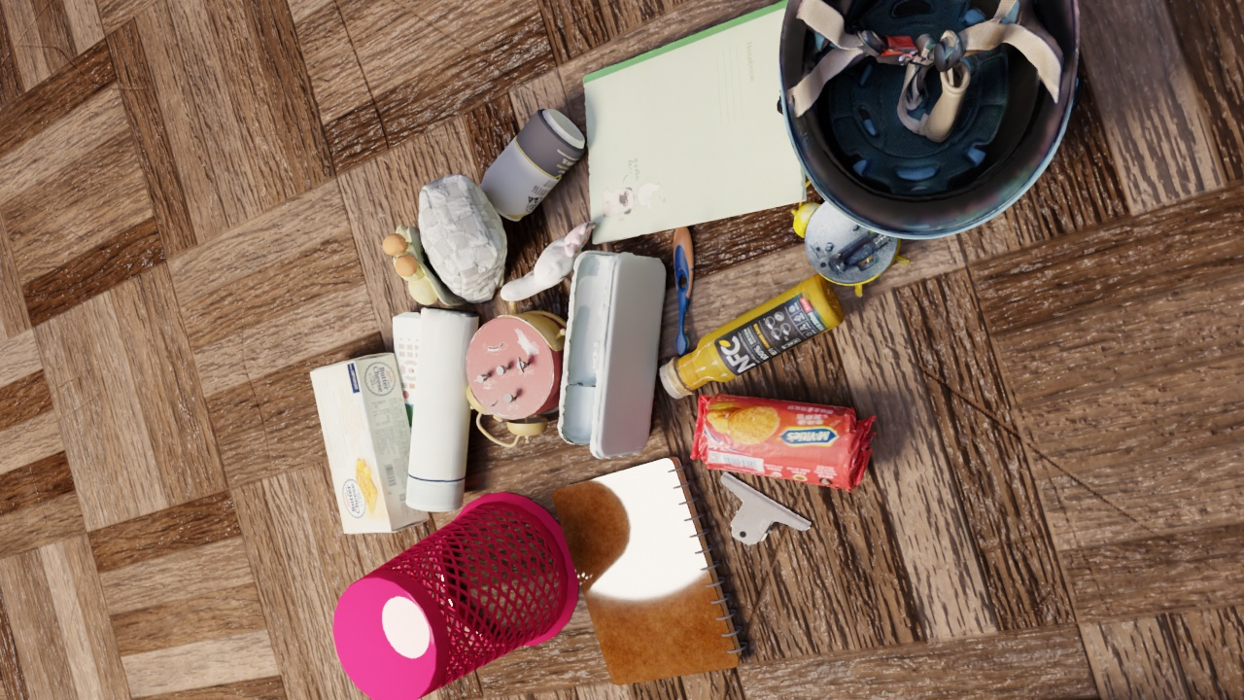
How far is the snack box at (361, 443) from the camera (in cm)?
107.5
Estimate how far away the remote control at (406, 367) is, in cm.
106.5
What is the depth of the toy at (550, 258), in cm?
94.6
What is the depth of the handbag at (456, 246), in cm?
94.3
